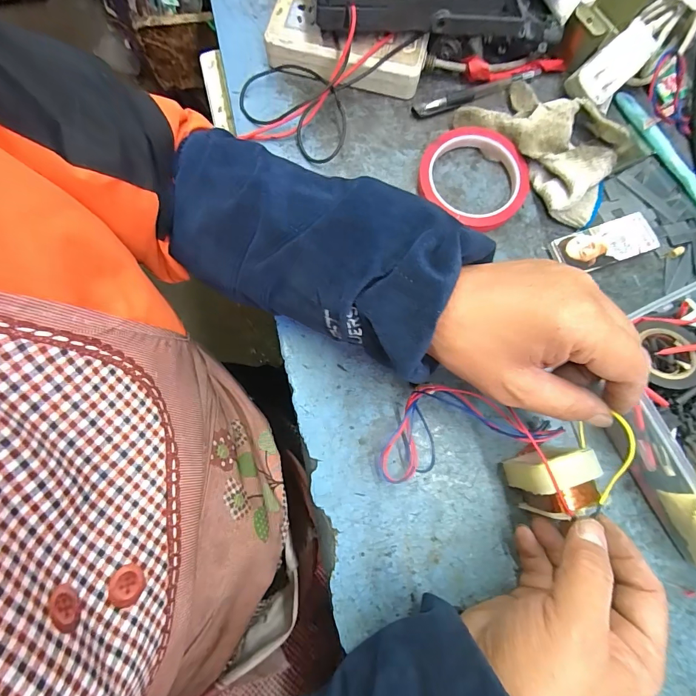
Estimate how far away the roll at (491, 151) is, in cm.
36.0
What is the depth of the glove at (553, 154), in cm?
36.2
